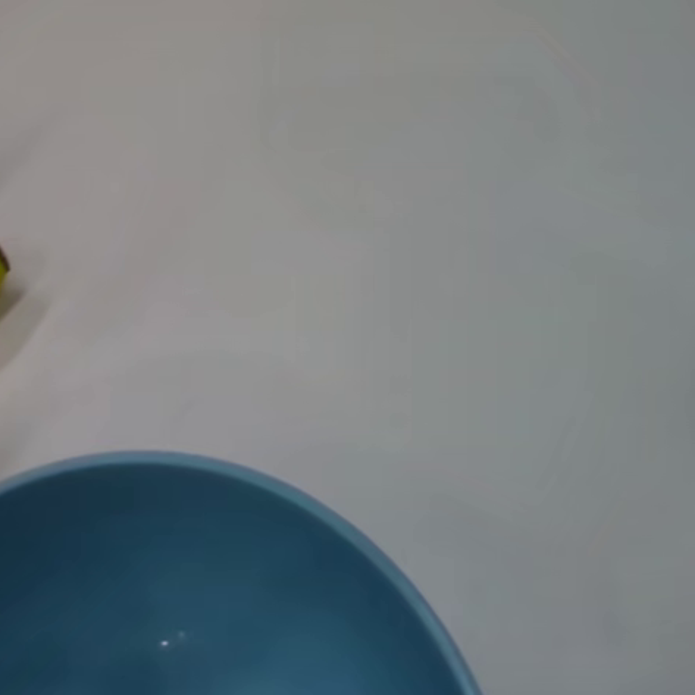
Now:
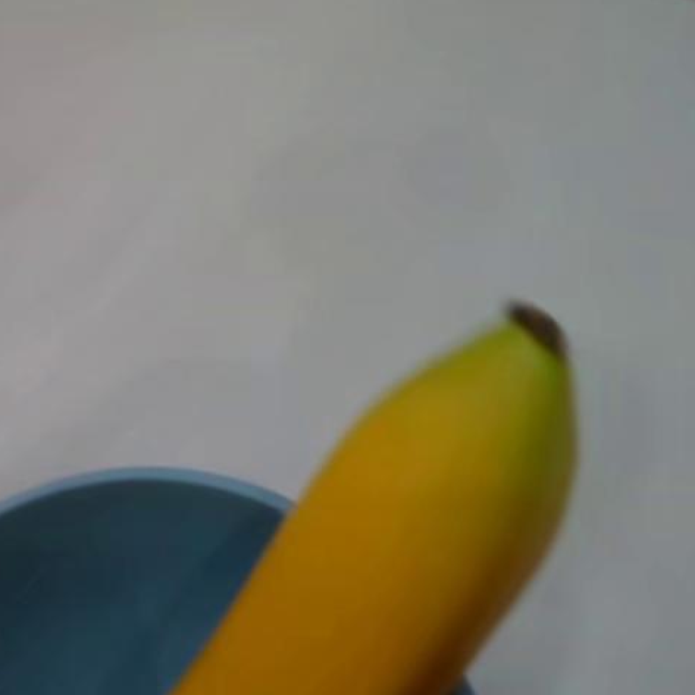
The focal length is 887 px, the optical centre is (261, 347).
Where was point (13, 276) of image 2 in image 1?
[11, 97]
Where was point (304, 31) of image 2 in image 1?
out of view
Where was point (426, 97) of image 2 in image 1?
out of view
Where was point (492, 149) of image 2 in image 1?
out of view
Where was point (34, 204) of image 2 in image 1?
[35, 27]
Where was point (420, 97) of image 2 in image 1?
out of view
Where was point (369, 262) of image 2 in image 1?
[381, 90]
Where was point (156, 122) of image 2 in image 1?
out of view
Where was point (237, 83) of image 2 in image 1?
out of view
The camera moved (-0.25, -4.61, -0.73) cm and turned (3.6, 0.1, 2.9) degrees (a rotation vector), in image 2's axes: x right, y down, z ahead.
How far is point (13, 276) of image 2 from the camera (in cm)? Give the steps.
Match in image 1: (11, 97)
Lens distortion: small
With the camera's turn undone = (11, 97) rotated by (-3.6, -0.1, -2.9) degrees = (2, 169)
Shift in y = 169 - 276 = -107 px
Pixels from centre = 169 - 347 = -178 px
Depth = (focal length · move down - pixels from centre · move ahead) / shift = (887 · (-4.61) - (-178) · (-0.73)) / (-107) = (-4089.07 - 129.94) / (-107) = -4219.01 / (-107) = 39.4 cm
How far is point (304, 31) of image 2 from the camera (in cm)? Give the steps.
Match in image 1: out of view, so can't triangulate
Depth by eye ≈ 44.7 cm
